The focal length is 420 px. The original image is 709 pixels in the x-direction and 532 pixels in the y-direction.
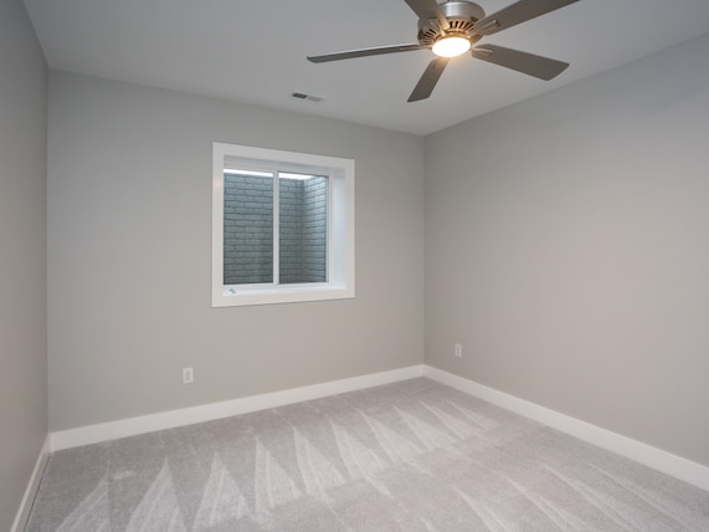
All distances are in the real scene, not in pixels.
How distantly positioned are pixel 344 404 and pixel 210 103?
2665 mm

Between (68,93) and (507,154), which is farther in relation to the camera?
(507,154)

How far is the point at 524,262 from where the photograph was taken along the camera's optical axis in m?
3.34

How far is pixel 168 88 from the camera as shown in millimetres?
3107

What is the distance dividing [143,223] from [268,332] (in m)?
1.29

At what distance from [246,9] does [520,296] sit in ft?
8.97

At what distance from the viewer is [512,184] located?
11.3ft

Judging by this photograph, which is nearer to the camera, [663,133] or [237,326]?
[663,133]

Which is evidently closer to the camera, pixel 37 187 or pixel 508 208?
pixel 37 187

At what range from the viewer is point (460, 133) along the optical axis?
392 cm

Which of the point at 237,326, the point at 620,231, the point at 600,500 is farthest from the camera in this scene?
the point at 237,326

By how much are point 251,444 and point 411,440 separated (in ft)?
3.58

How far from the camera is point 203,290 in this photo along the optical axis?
10.7 feet

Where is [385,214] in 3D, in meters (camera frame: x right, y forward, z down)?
(0.31, 4.16, -0.51)

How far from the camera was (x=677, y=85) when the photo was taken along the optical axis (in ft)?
7.91

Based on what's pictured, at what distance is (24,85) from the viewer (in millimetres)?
2104

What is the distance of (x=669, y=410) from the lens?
2470 millimetres

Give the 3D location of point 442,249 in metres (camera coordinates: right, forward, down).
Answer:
(0.87, 4.15, -0.17)

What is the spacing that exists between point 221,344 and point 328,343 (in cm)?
96

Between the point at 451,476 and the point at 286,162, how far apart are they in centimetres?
269

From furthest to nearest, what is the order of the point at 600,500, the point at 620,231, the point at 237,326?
1. the point at 237,326
2. the point at 620,231
3. the point at 600,500

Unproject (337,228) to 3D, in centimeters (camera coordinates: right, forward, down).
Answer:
(-17, 406, -37)

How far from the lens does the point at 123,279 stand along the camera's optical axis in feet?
9.80
